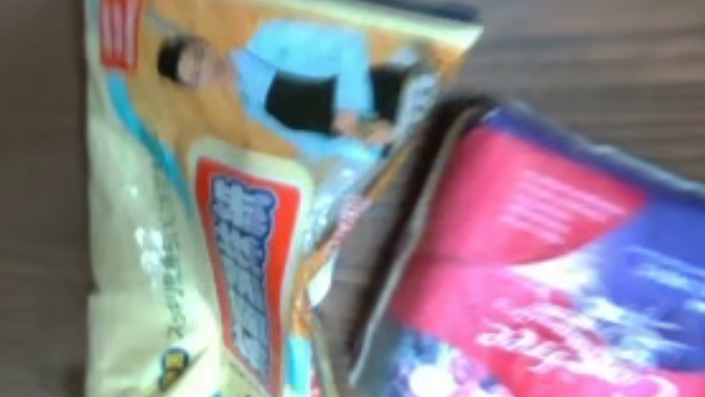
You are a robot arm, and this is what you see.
Query: Compute the depth of the spot at (x=253, y=329) in camera coordinates. Measure in metres. Digits only.
Result: 0.303
Query: How far does the camera sit from the spot at (x=276, y=395) in metres? Digits only.
Result: 0.307
Query: What's the range from the camera to the spot at (x=520, y=291) in metres? Digits only.
Result: 0.298
Query: Say how far the spot at (x=222, y=67) is from the spot at (x=520, y=291). Measure in metres. Digits only.
Result: 0.132
Query: How far from the spot at (x=253, y=329) is the spot at (x=316, y=215) in metres? Digits only.
Result: 0.049
Query: Give the depth of the spot at (x=316, y=215) relative to the camera. Measure in metres. Digits only.
Result: 0.294
Query: Let me know the depth of the spot at (x=433, y=283). Measure in metres. Digits only.
Result: 0.301
